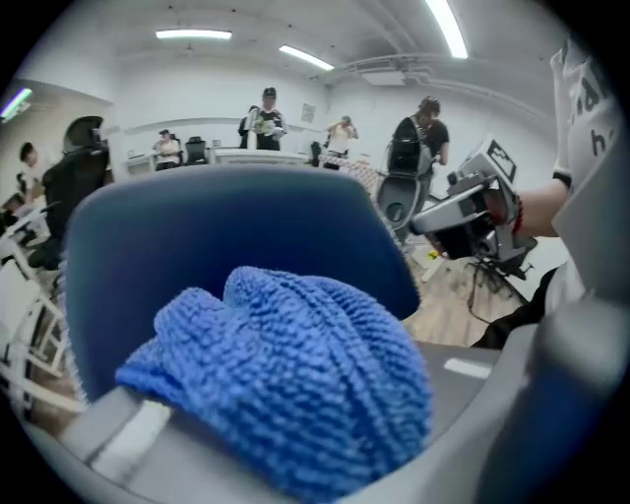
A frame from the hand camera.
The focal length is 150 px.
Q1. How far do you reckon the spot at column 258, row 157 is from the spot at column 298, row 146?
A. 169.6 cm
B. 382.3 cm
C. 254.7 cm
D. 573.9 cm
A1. B

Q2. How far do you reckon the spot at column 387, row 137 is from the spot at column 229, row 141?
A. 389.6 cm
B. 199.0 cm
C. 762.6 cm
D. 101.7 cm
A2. A

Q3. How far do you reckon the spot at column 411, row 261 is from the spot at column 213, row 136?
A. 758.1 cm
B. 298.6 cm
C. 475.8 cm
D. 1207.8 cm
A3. C

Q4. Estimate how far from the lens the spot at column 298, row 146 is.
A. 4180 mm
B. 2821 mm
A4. A

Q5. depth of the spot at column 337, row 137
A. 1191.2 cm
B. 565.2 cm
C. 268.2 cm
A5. C

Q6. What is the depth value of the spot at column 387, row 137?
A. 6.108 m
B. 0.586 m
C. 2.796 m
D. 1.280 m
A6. C

